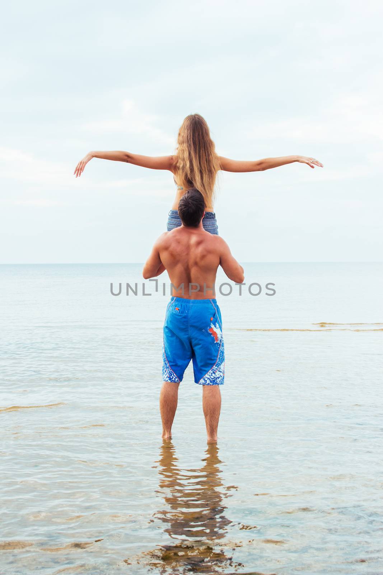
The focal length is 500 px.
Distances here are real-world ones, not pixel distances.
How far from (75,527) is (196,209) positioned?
2.50 metres

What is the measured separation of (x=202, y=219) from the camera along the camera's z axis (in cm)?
447

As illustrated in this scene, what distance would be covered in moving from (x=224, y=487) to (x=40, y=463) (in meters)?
1.53

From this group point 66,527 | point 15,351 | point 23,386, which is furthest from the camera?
point 15,351

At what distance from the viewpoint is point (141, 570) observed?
2398 mm

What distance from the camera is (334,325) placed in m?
17.9

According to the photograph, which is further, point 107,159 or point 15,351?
point 15,351

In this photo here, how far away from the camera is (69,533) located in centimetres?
282

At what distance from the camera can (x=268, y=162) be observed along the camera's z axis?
4.53 meters

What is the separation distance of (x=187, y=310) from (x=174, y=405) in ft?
2.94

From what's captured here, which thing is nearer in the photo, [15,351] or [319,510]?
[319,510]

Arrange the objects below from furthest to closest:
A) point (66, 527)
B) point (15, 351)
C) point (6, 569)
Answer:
point (15, 351) > point (66, 527) > point (6, 569)

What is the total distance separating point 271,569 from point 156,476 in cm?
148

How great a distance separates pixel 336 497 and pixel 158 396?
3766 mm

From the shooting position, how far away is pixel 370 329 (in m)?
16.4

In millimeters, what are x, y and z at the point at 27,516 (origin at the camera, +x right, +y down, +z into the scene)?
(-989, 1382, 3033)

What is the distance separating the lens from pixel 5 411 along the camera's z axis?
19.1 ft

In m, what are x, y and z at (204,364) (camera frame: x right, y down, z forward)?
(0.11, 0.67, 4.37)

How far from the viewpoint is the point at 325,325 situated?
59.2 feet

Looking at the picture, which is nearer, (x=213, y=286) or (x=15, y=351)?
(x=213, y=286)

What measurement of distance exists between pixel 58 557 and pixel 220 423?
119 inches

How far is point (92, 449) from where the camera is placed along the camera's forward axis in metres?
4.42

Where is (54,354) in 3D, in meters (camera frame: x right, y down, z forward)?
(-2.79, 1.37, 10.26)
